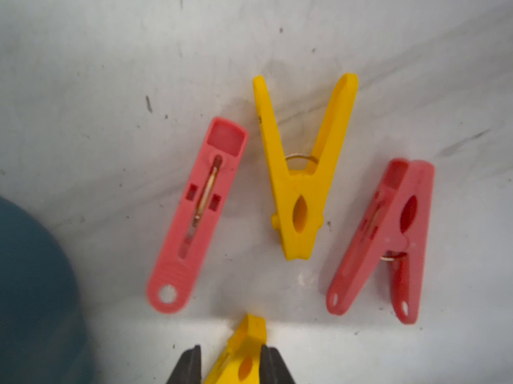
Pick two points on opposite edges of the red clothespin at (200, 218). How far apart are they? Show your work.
True size ≈ 1.3 cm
Opposite edges: (177, 209), (216, 224)
Apparent size = √((216 - 177)² + (224 - 209)²) = 42 px
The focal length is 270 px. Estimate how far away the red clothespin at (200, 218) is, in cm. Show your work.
Depth = focal length × true size / apparent size = 270 × 1.3 / 42 = 8.4 cm
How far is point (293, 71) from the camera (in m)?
0.088
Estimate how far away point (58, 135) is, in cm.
9.4
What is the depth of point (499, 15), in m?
0.083
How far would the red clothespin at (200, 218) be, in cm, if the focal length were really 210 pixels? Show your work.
Depth = focal length × true size / apparent size = 210 × 1.3 / 42 = 6.5 cm
